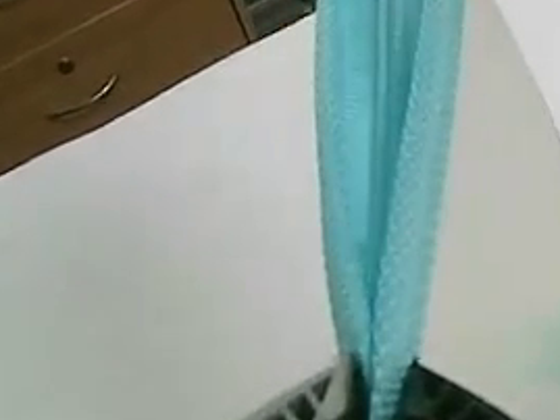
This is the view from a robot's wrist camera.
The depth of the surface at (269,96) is 46.2 centimeters.
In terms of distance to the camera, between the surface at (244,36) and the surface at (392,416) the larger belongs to the surface at (244,36).
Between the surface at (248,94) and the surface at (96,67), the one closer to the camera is the surface at (248,94).
